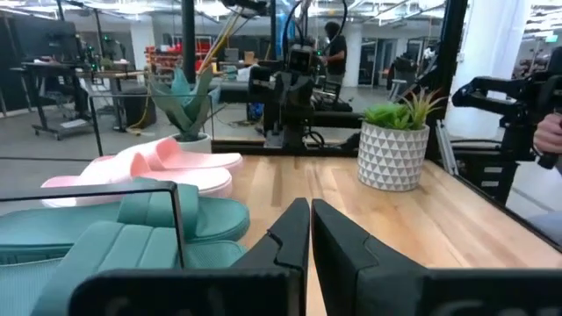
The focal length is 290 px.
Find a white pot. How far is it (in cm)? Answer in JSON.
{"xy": [391, 147], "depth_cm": 69.2}
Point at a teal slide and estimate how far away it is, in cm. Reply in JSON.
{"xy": [41, 232], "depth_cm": 32.3}
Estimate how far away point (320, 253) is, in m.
0.088
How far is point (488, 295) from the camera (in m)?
0.035
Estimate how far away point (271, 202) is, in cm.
63.1
